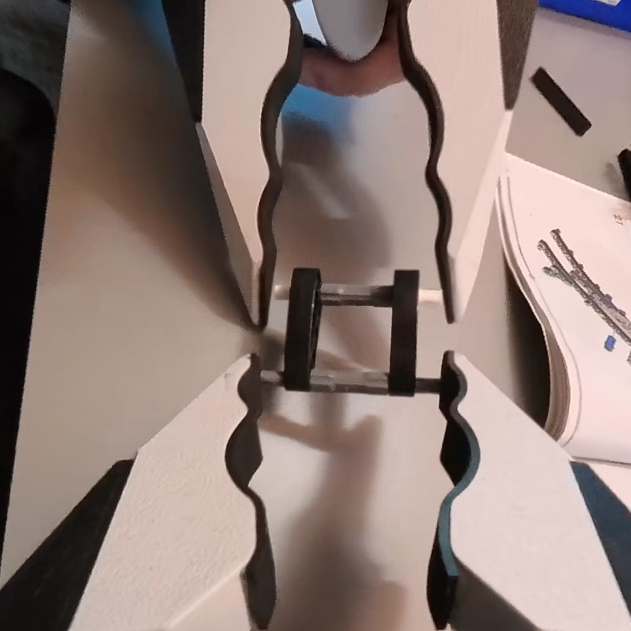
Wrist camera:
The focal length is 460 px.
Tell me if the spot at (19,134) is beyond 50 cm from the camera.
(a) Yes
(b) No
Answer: b
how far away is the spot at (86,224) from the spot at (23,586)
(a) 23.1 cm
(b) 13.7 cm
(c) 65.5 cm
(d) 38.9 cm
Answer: b
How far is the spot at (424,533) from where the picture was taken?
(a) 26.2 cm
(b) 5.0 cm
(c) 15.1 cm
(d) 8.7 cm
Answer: c
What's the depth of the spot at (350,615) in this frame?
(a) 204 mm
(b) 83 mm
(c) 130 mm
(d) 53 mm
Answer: c
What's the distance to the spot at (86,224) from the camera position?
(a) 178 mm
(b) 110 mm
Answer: a
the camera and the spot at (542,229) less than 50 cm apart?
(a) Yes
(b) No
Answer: a
